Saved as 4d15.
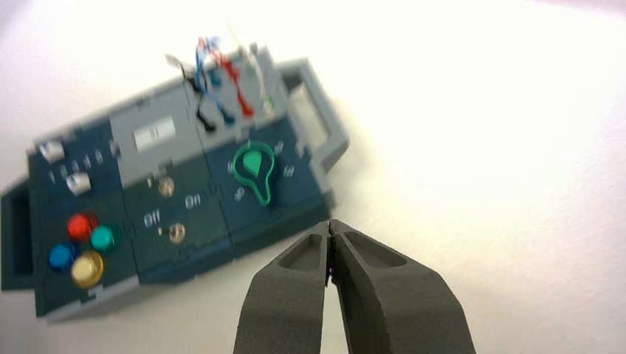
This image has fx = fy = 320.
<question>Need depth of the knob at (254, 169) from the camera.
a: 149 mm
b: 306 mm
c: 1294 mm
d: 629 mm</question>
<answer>b</answer>
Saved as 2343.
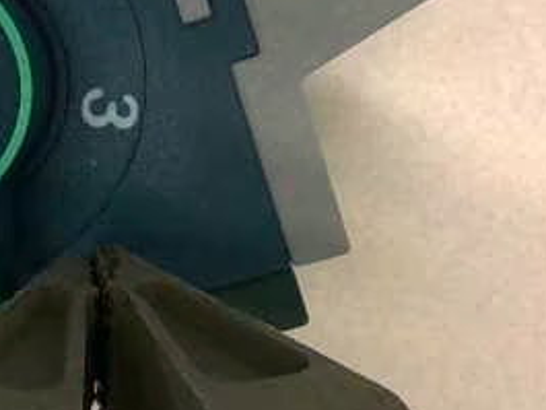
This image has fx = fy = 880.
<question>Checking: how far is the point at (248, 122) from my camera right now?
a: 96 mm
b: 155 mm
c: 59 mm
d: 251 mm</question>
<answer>b</answer>
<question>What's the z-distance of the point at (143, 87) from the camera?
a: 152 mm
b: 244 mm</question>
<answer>a</answer>
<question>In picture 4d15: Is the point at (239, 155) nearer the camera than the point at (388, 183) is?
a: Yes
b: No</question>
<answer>a</answer>
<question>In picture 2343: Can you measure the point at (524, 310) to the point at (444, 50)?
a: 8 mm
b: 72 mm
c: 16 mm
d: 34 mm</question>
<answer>b</answer>
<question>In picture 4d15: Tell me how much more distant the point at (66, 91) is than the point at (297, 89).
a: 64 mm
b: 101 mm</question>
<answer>b</answer>
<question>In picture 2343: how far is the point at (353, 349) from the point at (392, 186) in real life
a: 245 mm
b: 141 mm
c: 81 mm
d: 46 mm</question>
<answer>d</answer>
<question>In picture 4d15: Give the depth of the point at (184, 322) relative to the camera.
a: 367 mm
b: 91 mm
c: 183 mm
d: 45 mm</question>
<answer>a</answer>
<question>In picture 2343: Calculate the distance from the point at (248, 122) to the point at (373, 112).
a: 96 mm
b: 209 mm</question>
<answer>a</answer>
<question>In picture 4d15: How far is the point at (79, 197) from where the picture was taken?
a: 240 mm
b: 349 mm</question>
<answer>b</answer>
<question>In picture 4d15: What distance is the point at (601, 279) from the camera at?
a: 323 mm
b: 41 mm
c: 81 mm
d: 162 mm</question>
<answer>a</answer>
